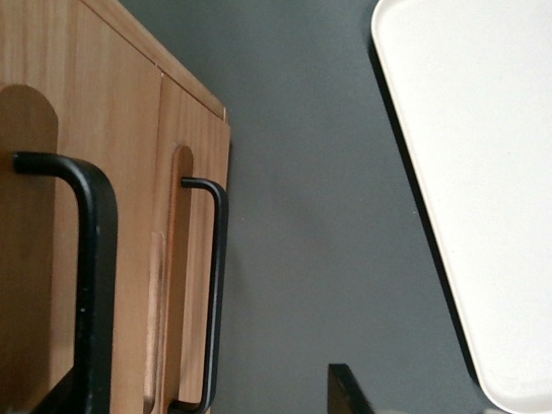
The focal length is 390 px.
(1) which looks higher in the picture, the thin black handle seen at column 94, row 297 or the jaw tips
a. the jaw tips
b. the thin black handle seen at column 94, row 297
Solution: b
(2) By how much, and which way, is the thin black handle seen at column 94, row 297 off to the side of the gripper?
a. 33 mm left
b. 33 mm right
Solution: a
